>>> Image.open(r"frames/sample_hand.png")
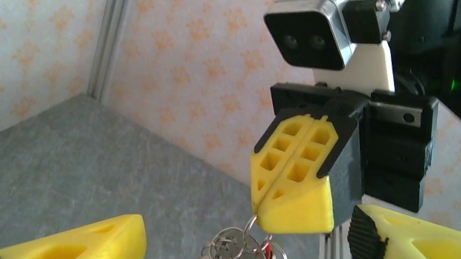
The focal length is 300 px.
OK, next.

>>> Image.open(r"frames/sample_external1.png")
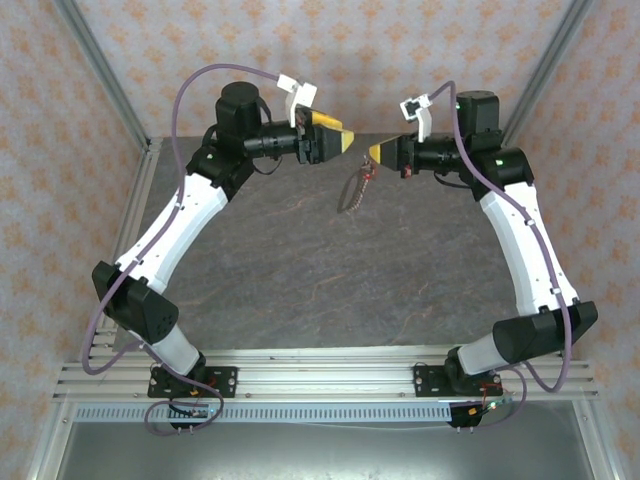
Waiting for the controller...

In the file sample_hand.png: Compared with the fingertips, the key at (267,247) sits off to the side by 1.1 centimeters to the right.
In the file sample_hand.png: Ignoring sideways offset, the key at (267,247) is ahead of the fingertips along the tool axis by 4.3 centimeters.
